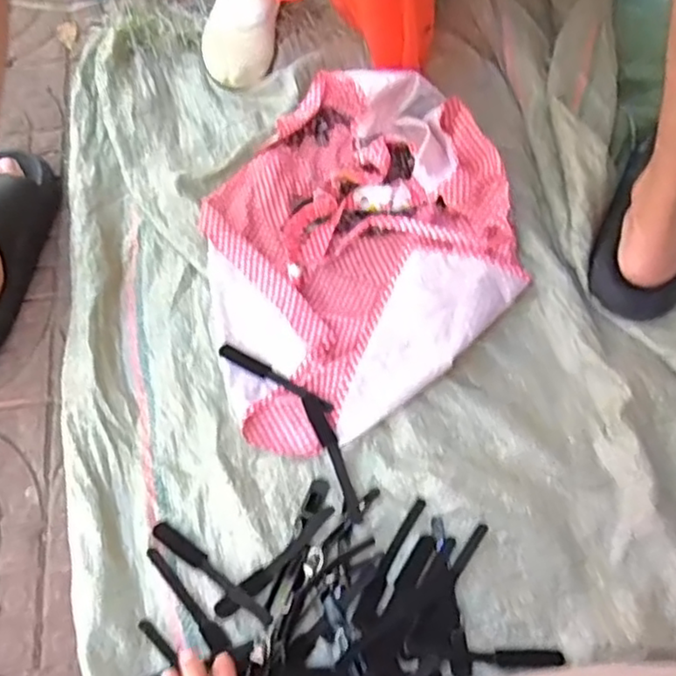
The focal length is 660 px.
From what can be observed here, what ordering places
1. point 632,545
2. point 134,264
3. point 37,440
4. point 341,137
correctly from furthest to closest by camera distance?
point 341,137 → point 134,264 → point 37,440 → point 632,545

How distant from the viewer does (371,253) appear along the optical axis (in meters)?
0.747

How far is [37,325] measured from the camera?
719mm

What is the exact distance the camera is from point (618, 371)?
0.663m

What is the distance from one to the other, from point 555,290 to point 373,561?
0.350m

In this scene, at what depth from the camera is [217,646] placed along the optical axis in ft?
1.840

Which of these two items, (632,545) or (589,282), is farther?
(589,282)

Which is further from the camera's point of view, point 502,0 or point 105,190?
point 502,0

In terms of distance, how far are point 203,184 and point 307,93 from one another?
0.626ft

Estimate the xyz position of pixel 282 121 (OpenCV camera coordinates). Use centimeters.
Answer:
(-6.9, -26.8, 81.7)

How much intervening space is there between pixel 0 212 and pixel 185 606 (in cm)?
48.5

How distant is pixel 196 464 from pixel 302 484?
0.105 m

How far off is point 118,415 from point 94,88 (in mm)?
461

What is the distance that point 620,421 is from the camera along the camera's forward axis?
25.24 inches

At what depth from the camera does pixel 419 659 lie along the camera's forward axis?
55.8cm

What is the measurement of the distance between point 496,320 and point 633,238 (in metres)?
0.163

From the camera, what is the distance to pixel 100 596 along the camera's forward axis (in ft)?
1.861

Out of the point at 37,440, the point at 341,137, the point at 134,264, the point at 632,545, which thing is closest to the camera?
the point at 632,545

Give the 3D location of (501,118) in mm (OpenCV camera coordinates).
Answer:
(211, -283, 847)

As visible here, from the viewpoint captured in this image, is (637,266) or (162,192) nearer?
(637,266)

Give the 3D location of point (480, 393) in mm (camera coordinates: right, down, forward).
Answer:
(145, 56, 669)

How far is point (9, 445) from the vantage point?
65.5cm

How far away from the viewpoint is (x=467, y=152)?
760 millimetres
